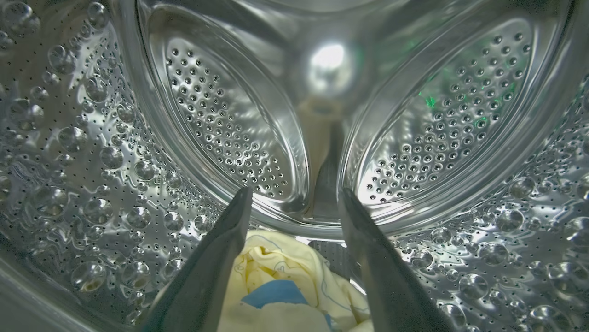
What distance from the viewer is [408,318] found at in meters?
0.053

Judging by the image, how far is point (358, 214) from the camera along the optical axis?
8.6 cm

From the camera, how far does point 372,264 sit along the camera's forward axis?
0.223ft
